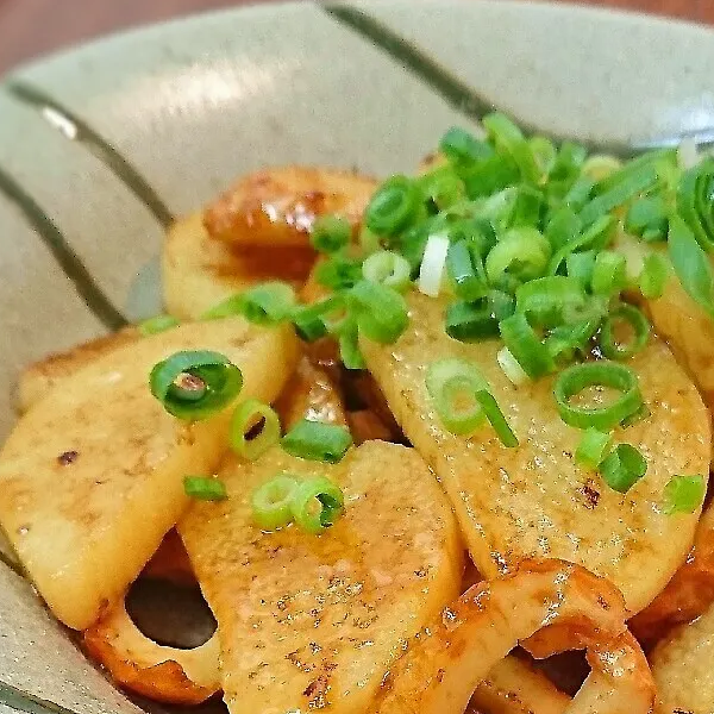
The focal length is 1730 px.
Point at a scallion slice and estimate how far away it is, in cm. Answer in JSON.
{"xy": [195, 383], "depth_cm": 20.9}
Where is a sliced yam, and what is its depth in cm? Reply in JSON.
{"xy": [320, 600], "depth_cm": 19.6}
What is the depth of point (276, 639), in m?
0.193
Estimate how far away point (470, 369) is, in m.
0.207
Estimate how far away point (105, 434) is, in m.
0.210
